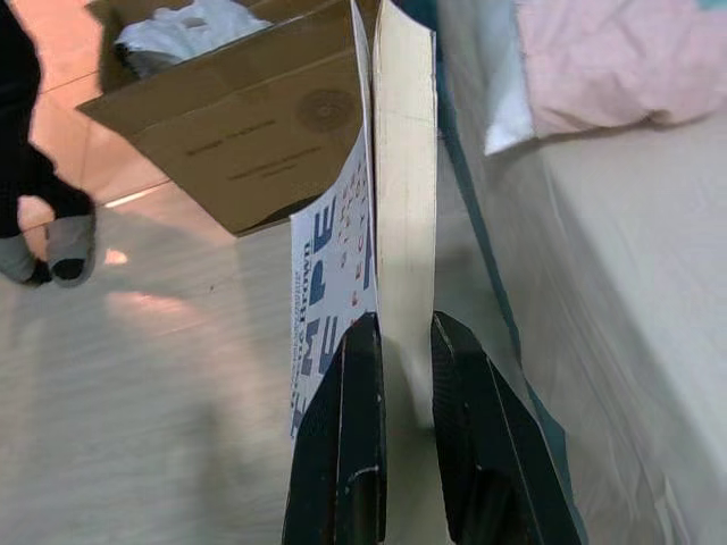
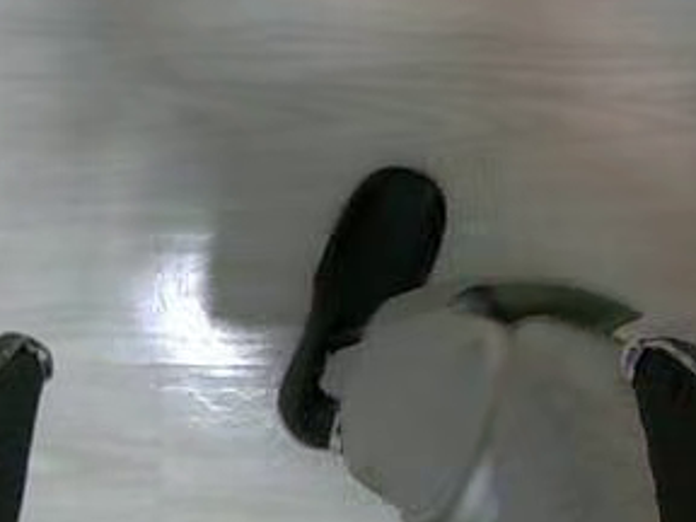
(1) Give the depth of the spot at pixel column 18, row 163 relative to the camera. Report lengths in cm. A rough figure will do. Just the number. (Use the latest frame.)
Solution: 62
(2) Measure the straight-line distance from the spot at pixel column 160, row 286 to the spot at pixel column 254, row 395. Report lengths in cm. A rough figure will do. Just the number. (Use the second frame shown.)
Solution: 10
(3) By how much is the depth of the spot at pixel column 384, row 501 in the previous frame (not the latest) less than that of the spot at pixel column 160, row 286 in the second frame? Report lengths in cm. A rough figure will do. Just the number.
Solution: 58
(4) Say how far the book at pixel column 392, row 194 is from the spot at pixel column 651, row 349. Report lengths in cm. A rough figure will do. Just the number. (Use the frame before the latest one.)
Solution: 29
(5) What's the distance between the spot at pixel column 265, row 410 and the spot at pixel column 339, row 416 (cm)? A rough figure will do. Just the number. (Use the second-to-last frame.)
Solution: 84
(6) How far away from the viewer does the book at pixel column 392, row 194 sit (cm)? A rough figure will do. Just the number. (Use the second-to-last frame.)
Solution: 10
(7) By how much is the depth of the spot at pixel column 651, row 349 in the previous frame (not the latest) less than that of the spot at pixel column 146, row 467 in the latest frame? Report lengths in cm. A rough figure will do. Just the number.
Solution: 36
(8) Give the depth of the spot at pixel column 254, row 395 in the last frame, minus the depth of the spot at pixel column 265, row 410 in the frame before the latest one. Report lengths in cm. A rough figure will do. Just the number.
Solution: -19
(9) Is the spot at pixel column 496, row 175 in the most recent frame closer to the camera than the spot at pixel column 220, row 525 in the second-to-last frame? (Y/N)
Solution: Y
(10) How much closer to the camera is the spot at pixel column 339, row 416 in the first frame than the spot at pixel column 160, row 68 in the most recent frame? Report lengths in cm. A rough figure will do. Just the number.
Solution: 55
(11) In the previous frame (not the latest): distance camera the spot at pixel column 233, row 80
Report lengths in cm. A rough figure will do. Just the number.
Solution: 68
